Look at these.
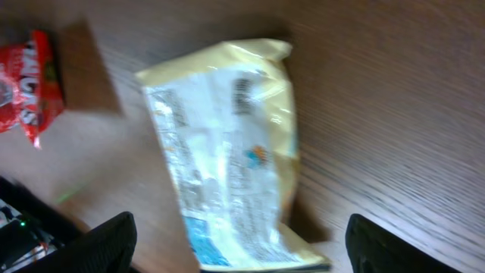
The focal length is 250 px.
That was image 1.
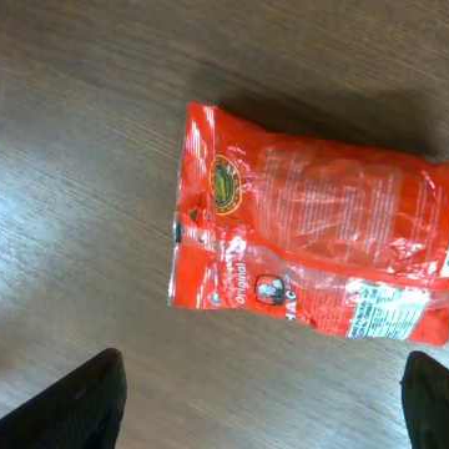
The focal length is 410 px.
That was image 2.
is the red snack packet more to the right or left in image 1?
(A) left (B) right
A

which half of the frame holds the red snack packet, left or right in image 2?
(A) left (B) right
B

